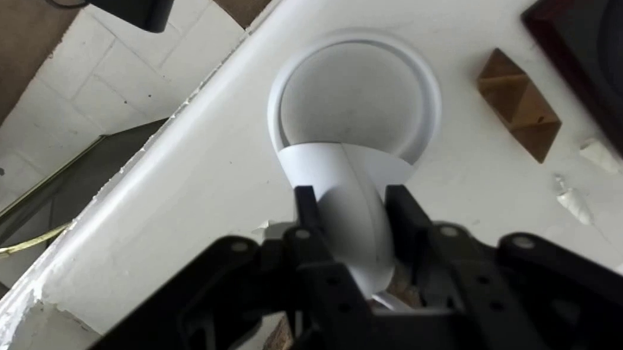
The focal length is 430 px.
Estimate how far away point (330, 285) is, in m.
0.097
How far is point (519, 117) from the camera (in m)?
0.234
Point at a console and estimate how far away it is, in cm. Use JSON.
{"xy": [348, 164], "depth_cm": 18.7}
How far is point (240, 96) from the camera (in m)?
0.258
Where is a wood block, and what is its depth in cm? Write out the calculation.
Position in the image: (524, 103)
Edge pixels: (487, 62), (550, 146)
Apparent size = √((550 - 487)² + (146 - 62)²) = 105 px
Physical size ≈ 6.0 cm
Depth = focal length · physical size / apparent size = 430 · 6.0 / 105 = 24.6 cm
